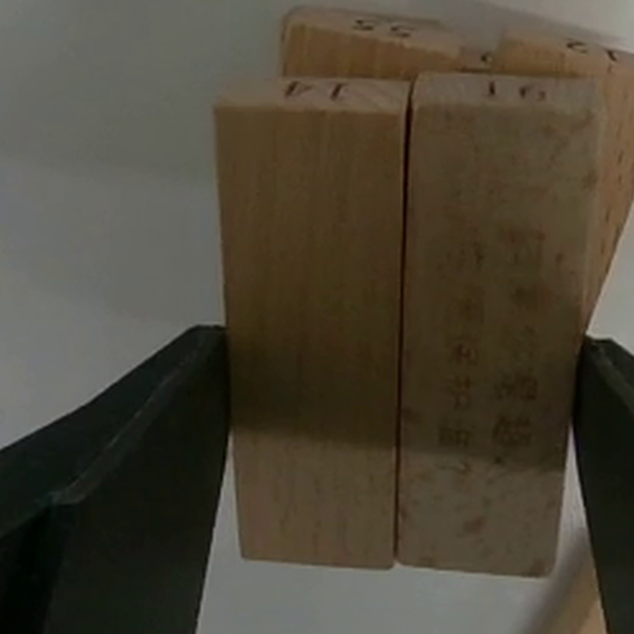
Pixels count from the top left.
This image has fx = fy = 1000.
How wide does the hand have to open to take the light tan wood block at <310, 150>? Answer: Approximately 2.4 centimeters
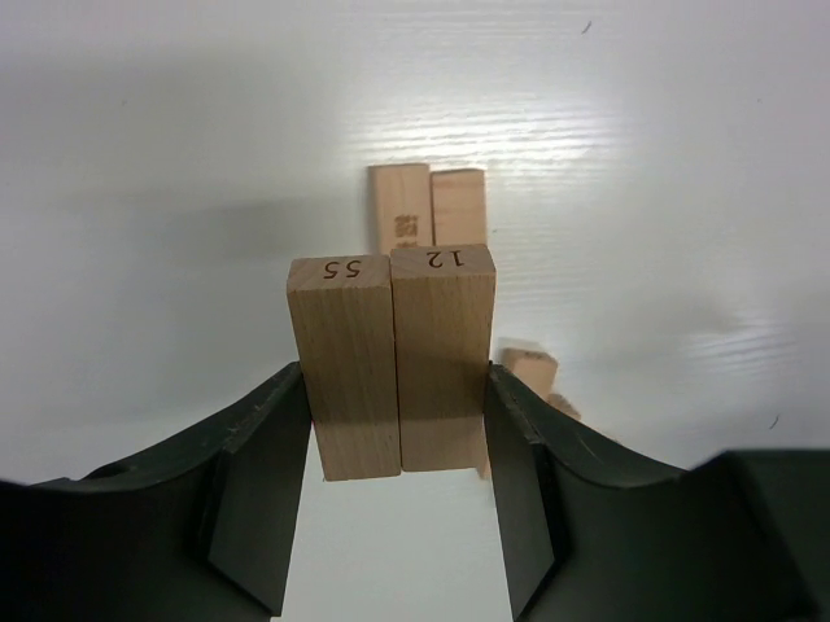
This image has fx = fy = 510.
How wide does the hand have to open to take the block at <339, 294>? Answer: Approximately 2.4 centimeters
